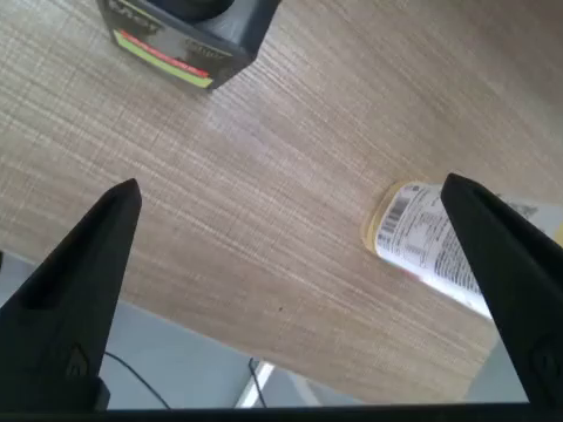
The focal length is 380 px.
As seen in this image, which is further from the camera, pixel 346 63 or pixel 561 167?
pixel 561 167

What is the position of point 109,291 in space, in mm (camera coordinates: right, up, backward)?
(-42, -20, -92)

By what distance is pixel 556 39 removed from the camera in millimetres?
314

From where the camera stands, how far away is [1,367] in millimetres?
59

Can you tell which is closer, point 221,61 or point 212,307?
point 221,61

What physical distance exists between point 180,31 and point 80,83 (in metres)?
0.100

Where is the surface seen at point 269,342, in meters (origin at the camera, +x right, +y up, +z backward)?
(-0.009, -0.093, -0.272)

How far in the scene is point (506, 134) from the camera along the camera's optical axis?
0.312 metres

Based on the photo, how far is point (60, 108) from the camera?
20.3 centimetres

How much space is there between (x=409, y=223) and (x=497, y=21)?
17.6 centimetres

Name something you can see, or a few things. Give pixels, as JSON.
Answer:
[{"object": "clear bottle", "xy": [435, 249]}]

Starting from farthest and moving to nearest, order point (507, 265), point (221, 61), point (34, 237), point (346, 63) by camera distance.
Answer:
point (346, 63) > point (34, 237) > point (221, 61) > point (507, 265)

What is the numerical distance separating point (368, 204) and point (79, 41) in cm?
20.9

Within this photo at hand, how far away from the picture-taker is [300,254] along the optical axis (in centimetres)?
26.9

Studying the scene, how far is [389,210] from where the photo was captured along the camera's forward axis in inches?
10.50

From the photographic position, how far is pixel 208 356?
105.3 cm

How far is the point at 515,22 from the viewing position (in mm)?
297

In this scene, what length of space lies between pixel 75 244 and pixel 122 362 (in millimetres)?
1024
